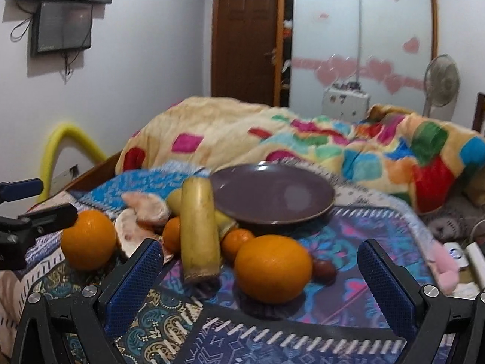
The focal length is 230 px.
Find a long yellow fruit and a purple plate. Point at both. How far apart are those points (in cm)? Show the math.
Long yellow fruit: at (201, 251), depth ≈ 18.1 cm
Purple plate: at (263, 192), depth ≈ 35.2 cm
Offset across the image ≈ 6.7 cm
Depth offset = 35.2 − 18.1 = 17.1 cm
Total distance = √(offset across the image² + depth offset²) = √(6.7² + 17.1²) = 18.4 cm
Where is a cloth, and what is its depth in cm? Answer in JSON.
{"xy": [411, 157], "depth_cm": 59.4}
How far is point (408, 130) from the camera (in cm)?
67.8
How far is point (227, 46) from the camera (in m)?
2.480
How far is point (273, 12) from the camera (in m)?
2.180
